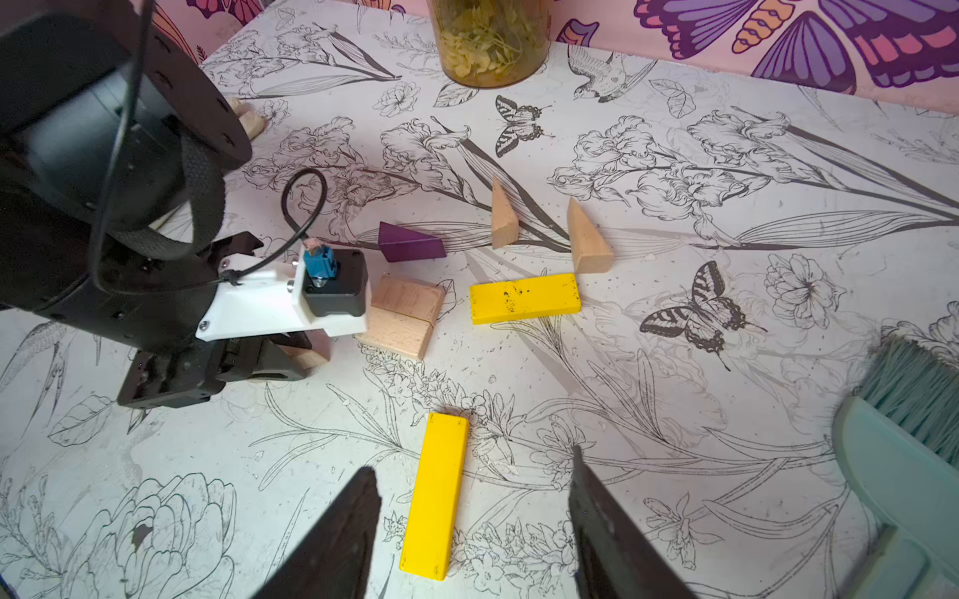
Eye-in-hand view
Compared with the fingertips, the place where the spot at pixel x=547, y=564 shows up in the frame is lower.
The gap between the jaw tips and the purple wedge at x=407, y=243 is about 9 in.
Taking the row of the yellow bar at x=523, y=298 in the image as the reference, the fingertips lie below it.
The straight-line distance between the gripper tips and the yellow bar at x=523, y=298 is 8 in.
